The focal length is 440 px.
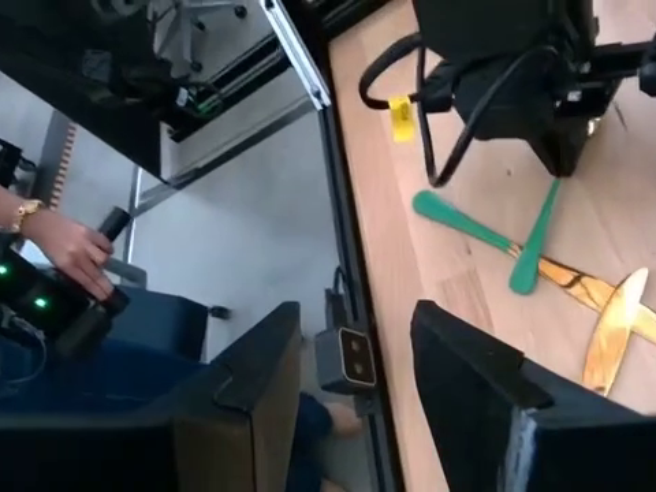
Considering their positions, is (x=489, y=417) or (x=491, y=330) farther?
(x=491, y=330)

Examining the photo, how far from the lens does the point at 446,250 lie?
1.269 feet

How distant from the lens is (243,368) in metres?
0.07

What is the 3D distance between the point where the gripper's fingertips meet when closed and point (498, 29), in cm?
17.8

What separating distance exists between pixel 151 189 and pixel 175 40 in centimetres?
121.3

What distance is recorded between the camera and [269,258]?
1722 mm

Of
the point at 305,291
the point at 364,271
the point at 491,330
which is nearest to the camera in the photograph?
the point at 491,330

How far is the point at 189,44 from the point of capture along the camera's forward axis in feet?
9.40

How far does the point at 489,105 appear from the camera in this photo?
263 mm

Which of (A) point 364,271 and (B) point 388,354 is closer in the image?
(B) point 388,354

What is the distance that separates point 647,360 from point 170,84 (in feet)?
2.18

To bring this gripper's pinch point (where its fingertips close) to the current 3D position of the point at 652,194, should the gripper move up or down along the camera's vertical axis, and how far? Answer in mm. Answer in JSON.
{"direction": "up", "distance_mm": 54}

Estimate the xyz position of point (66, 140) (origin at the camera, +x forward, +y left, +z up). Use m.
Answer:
(3.446, 2.062, 0.835)

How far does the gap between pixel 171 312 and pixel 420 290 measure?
0.82m

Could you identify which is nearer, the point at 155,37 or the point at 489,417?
the point at 489,417

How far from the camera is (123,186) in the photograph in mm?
2651

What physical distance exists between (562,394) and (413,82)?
0.46 m

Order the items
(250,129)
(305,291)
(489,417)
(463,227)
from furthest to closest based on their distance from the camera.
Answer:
(250,129) > (305,291) > (463,227) > (489,417)

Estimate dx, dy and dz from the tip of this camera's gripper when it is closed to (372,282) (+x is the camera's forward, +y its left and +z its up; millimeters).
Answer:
(309, -33, -15)

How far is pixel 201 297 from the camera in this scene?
1.87 m

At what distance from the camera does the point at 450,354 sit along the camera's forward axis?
8.2 cm

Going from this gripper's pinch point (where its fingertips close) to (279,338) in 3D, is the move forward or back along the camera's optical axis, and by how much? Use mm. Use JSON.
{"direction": "back", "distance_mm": 30}

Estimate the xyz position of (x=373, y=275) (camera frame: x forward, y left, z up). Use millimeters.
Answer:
(421, -43, -27)

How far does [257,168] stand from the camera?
1972mm

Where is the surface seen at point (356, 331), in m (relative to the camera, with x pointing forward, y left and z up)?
(0.372, -0.023, -0.071)

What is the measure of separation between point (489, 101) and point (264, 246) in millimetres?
1544
